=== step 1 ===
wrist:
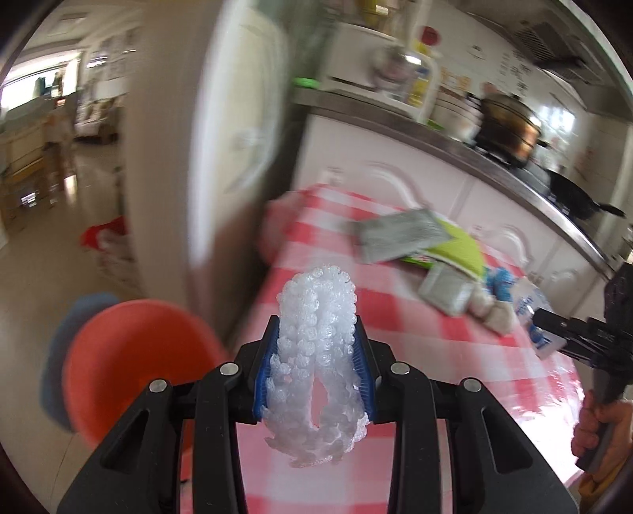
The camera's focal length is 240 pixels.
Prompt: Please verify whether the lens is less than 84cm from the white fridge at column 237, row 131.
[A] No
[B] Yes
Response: B

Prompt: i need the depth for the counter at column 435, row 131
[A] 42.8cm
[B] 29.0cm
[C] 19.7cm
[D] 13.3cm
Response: A

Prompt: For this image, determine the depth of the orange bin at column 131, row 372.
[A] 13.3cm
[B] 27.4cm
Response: B

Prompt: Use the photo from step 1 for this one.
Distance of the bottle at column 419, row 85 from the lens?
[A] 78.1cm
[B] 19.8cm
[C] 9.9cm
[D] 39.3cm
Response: D

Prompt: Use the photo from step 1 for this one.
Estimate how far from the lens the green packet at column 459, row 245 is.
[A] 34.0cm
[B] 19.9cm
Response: A

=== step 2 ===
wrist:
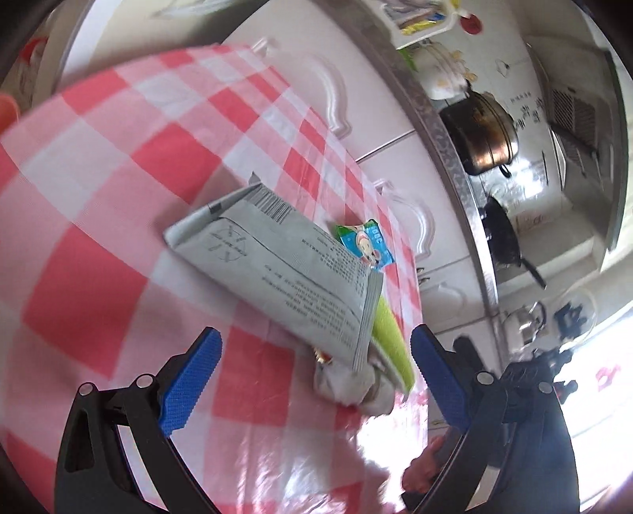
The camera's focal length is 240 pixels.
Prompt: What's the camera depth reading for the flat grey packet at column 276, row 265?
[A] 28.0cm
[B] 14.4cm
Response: B

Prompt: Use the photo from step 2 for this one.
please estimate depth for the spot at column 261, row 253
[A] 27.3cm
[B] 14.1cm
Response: B

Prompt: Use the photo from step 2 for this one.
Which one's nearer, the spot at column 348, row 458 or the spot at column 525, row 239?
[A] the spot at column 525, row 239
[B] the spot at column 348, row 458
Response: B

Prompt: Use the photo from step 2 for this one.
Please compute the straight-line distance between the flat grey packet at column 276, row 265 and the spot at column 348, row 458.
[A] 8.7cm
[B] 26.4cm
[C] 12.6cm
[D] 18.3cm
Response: D

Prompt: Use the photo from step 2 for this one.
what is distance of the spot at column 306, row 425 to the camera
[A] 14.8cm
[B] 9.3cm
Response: A

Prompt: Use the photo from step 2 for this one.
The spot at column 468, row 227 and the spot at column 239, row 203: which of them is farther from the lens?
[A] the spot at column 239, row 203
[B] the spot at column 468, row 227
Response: B

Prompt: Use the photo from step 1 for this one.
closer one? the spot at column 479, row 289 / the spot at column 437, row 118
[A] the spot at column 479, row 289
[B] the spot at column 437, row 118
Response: A

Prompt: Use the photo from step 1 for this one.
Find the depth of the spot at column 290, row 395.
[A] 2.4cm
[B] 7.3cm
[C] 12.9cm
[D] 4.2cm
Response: B

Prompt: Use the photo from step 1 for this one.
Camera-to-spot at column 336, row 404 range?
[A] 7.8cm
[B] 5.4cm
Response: A

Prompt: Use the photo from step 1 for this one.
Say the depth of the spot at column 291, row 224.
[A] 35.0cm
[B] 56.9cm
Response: B

